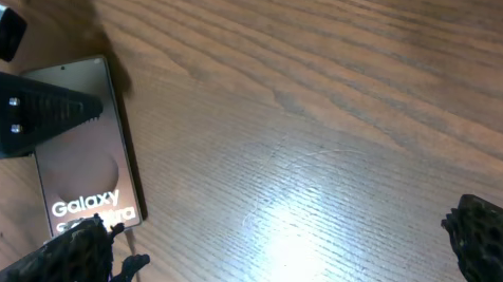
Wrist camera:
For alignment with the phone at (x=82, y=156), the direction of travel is left.
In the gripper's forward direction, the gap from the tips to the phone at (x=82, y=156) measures 20.4 cm.
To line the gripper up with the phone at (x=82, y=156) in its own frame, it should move 17.8 cm to the left and 10.3 cm down.
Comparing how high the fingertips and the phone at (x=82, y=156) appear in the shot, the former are lower.
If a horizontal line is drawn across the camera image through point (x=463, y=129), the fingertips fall below it.
